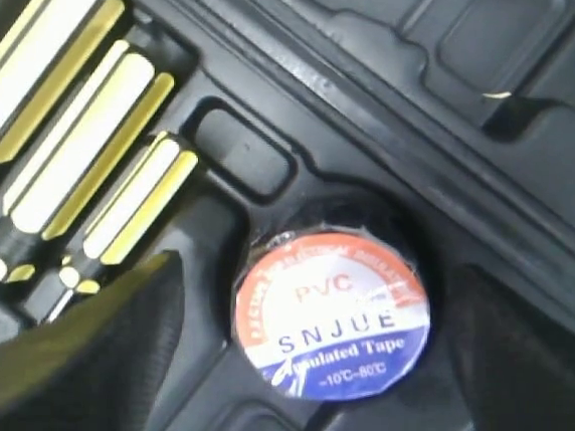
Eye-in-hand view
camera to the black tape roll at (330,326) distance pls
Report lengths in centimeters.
It's about 12.8 centimeters away.
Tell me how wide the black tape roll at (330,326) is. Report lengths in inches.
Looks like 2.0 inches.
